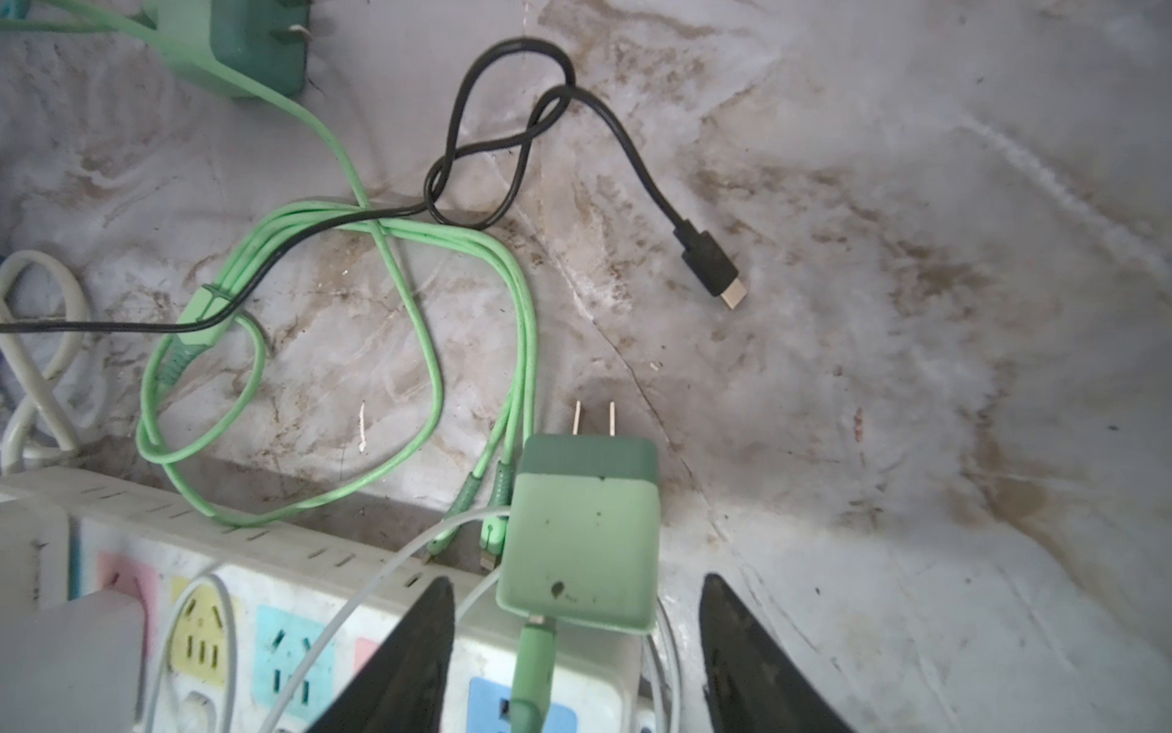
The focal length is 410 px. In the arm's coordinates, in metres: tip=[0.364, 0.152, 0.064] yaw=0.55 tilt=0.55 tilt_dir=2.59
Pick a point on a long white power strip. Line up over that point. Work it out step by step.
Long white power strip: pixel (144, 543)
Where the gripper would land: (586, 585)
Gap right in the picture ≈ -0.178 m
Gap up in the picture ≈ -0.014 m (measured in the arm's xy plane; from this camera angle, the point appears above the landing spot)
Picture right, in the arm's axes = (cos(yaw), sin(yaw)) = (cos(0.55), sin(0.55)) = (0.853, 0.523)
Picture up, in the arm's axes = (-sin(yaw), cos(yaw)) = (-0.523, 0.853)
Move = gap right * picture right + gap up * picture up = -0.178 * (0.853, 0.523) + (-0.014) * (-0.523, 0.853) = (-0.145, -0.105) m
New position = tip + move = (0.364, 0.152) + (-0.145, -0.105) = (0.219, 0.047) m
Length of the move = sqrt((-0.145)^2 + (-0.105)^2) = 0.179 m
Lined up to begin with (within 0.02 m)? 0.179 >= 0.02, so no
